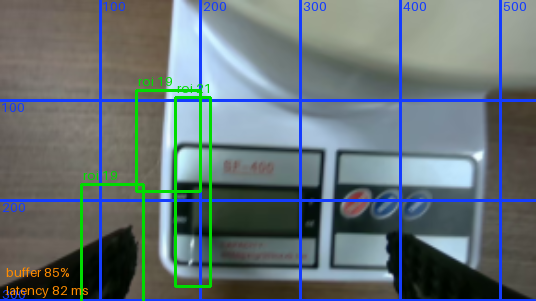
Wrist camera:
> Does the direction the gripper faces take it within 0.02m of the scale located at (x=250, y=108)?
nope
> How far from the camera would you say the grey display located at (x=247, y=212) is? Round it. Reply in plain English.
0.12m from the camera.
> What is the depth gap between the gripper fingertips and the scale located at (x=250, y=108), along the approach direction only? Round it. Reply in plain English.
0.05m more.
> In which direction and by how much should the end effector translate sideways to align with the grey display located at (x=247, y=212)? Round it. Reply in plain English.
0.01m to the left to line up with the grey display located at (x=247, y=212).
